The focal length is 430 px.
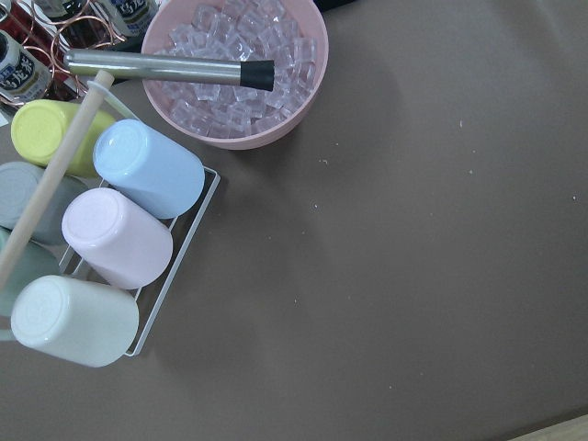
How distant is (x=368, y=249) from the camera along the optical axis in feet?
1.588

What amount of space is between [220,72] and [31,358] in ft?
1.287

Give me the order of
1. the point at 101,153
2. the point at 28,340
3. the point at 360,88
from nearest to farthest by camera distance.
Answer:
the point at 28,340
the point at 101,153
the point at 360,88

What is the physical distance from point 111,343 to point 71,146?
174mm

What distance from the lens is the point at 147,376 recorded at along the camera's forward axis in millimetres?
478

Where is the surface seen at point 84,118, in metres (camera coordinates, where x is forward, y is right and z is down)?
(0.357, -0.176, -0.088)

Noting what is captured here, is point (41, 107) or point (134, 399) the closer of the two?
point (41, 107)

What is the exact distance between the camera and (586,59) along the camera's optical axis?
507mm

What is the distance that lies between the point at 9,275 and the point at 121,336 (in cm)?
10.5

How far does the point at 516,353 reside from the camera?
445mm

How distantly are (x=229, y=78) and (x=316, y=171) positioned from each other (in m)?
0.145

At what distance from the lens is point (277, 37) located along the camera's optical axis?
49.5 cm

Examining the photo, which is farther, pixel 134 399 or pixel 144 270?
pixel 134 399

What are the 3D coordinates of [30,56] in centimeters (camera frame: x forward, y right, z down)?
(51.9, -32.2, -20.3)

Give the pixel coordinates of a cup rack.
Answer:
(171, 273)

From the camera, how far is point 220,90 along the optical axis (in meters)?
0.486

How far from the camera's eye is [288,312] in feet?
1.568

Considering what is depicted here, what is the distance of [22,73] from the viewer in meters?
0.511
